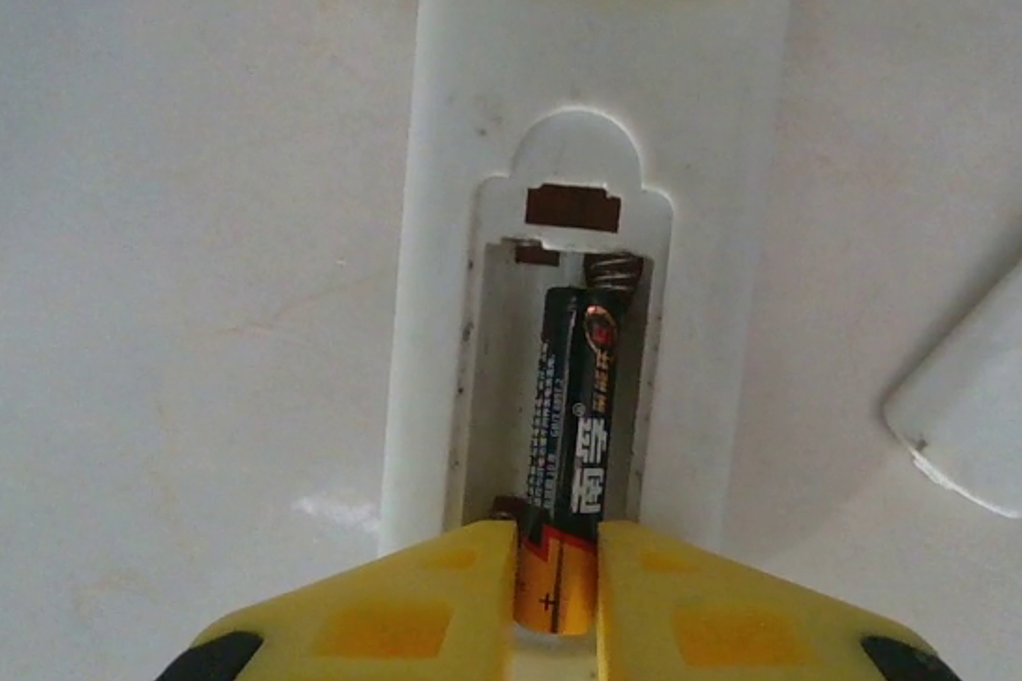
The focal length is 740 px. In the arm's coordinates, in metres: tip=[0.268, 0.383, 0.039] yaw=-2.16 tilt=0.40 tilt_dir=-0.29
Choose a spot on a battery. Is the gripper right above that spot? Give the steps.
Battery: at (579, 336)
Where the gripper would land: (558, 556)
Offset right in the picture: about 0.001 m
Offset up in the picture: about 0.029 m
Picture right, in the arm's axes = (cos(yaw), sin(yaw)) = (cos(-2.16), sin(-2.16)) = (-0.556, -0.831)
Picture up, in the arm's axes = (-sin(yaw), cos(yaw)) = (0.831, -0.556)
Move = offset right * picture right + offset up * picture up = 0.001 * (-0.556, -0.831) + 0.029 * (0.831, -0.556) = (0.024, -0.017) m
Goal = tip + move = (0.268, 0.383) + (0.024, -0.017) = (0.292, 0.366) m
Length of the move = sqrt(0.024^2 + (-0.017)^2) = 0.029 m
Lined up (within 0.02 m)? 0.029 >= 0.02, so no
